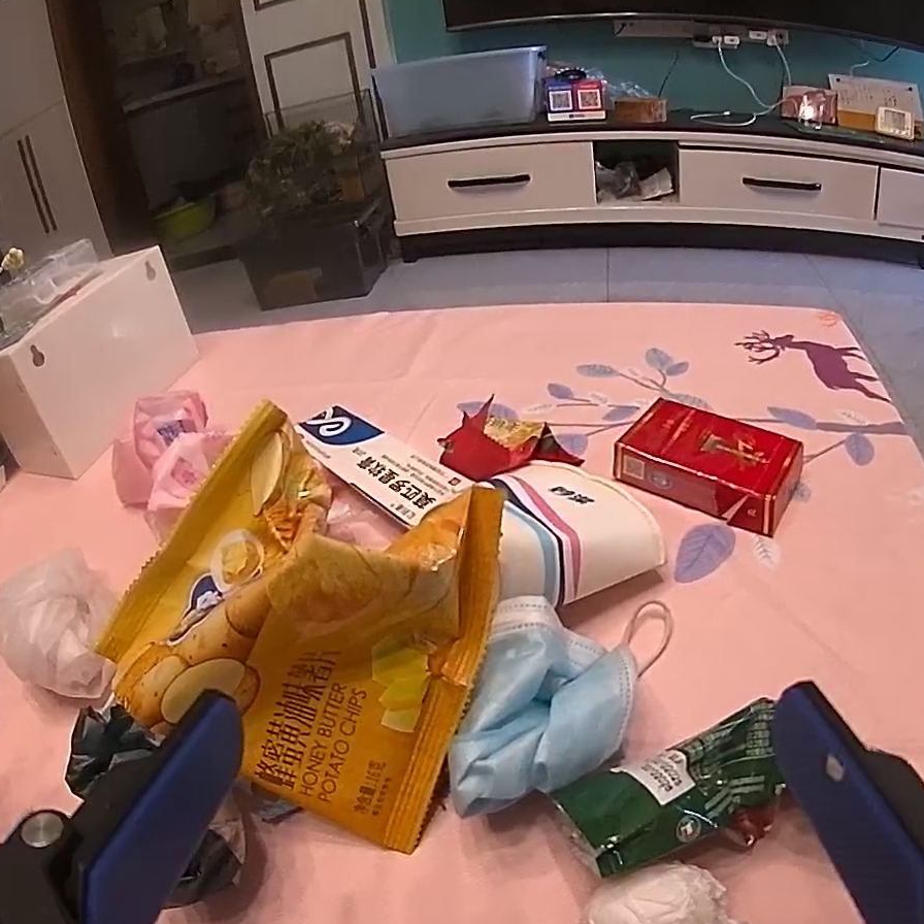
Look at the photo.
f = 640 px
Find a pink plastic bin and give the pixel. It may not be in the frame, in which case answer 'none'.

none

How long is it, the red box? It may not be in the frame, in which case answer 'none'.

9.6 centimeters

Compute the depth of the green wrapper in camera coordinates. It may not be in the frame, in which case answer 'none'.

16.3 centimeters

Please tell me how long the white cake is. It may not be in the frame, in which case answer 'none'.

none

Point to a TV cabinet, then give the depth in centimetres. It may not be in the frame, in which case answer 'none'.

<687, 187>, 162.4 centimeters

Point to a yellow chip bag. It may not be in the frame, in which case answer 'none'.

<316, 646>

